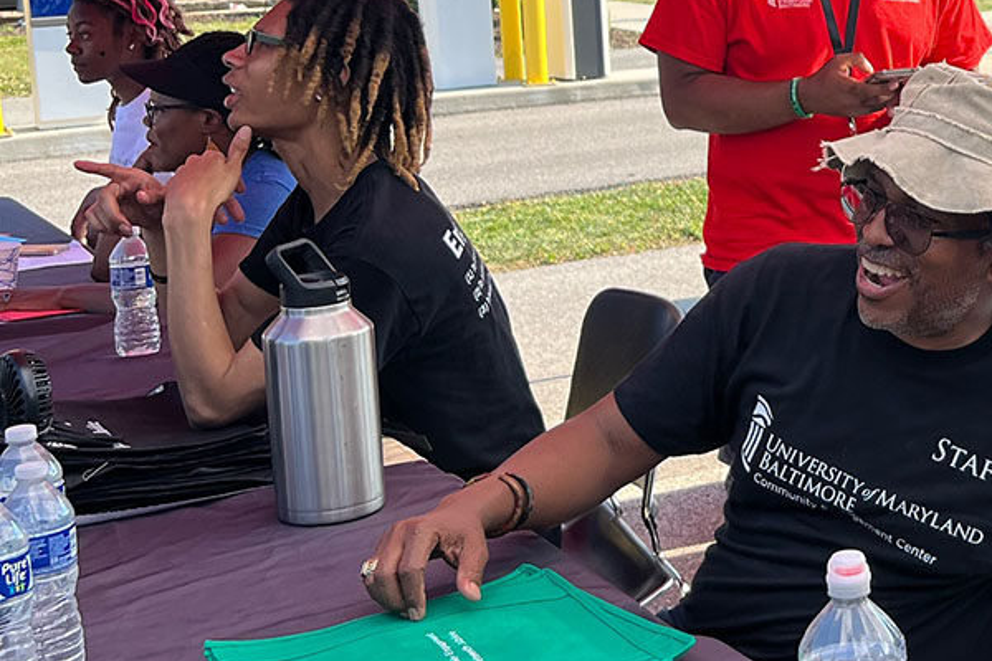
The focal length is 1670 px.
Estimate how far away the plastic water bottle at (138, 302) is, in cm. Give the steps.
Edge pixels: (129, 236), (140, 357)
True size ~ 28.7 cm
Apparent size = sqrt((140 - 129)**2 + (357 - 236)**2) = 121 px
Distance = focal length * true size / apparent size = 1670 * 28.7 / 121 = 396.1 cm
